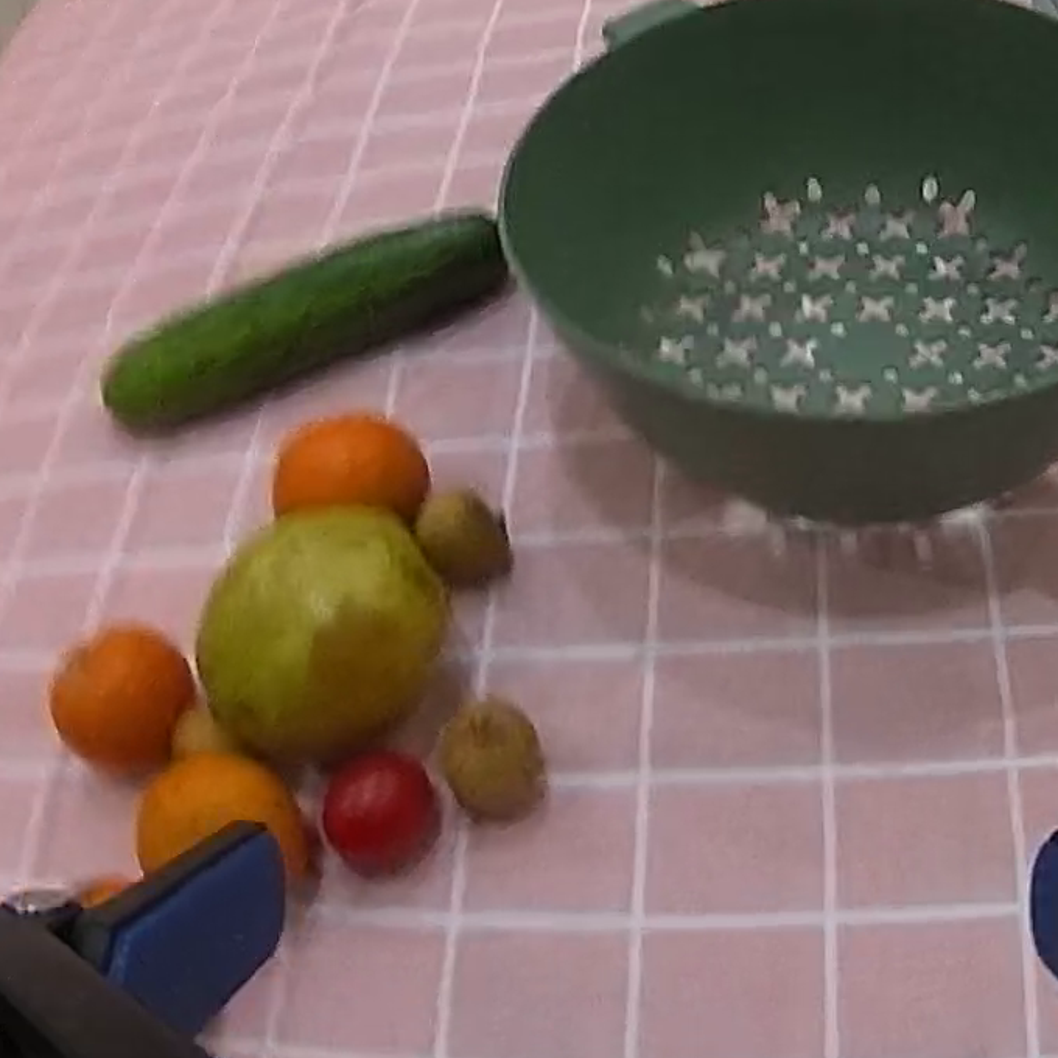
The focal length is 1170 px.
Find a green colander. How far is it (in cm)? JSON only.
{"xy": [854, 246], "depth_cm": 39.4}
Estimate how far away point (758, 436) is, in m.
0.262
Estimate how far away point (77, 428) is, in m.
0.413
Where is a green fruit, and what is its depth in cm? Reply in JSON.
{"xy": [319, 640], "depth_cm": 27.4}
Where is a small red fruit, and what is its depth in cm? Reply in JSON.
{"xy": [380, 802], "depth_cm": 28.4}
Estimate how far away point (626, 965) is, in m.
0.273
